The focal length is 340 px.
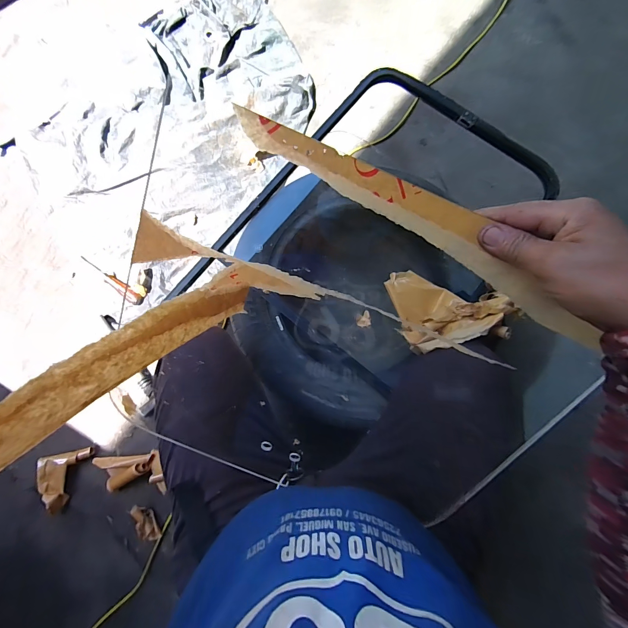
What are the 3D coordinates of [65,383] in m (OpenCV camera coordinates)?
(-0.115, 0.031, 0.147)

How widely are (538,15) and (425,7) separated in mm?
352

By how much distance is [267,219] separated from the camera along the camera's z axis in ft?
2.185

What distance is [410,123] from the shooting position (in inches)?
36.32

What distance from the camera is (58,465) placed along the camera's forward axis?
28.30 inches

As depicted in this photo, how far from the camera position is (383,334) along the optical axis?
2.003ft

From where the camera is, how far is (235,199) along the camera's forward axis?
0.824m

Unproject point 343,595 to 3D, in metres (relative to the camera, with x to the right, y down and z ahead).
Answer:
(0.018, 0.197, 0.252)

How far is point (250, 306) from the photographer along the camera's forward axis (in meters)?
0.644

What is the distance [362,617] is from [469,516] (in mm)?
283

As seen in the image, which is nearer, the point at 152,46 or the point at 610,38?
the point at 152,46

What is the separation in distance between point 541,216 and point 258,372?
0.508 meters

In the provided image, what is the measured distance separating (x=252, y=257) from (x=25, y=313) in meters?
0.624

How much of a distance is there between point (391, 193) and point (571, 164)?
38.33 inches

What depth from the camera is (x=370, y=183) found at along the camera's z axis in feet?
0.879

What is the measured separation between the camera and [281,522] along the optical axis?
32.6cm

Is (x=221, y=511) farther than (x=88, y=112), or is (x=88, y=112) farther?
(x=88, y=112)

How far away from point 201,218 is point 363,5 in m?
0.841

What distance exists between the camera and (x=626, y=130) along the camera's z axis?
962 millimetres

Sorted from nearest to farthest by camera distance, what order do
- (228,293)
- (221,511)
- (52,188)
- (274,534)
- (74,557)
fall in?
1. (228,293)
2. (274,534)
3. (221,511)
4. (74,557)
5. (52,188)

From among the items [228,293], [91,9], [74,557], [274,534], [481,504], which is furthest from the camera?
[91,9]

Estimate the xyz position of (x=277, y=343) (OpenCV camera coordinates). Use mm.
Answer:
(-73, 53, 646)

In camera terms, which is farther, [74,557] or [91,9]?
[91,9]
